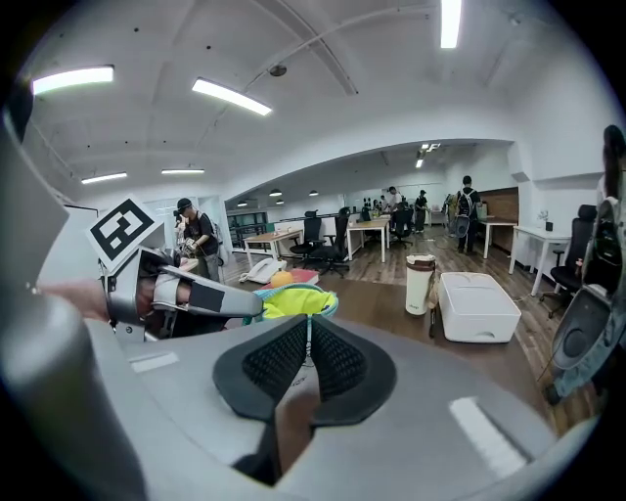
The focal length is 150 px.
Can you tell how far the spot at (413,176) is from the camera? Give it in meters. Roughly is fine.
Estimated at 4.5 m.
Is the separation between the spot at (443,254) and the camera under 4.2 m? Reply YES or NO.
YES.
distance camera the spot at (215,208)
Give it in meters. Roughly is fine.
It's roughly 5.1 m from the lens.
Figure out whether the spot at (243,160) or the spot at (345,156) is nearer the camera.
It looks like the spot at (345,156) is nearer.
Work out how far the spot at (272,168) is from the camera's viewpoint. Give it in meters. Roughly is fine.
Somewhere near 3.5 m.
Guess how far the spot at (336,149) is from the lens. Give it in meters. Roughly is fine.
Maybe 2.6 m.
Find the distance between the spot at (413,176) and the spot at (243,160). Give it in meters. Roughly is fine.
I get 5.9 m.
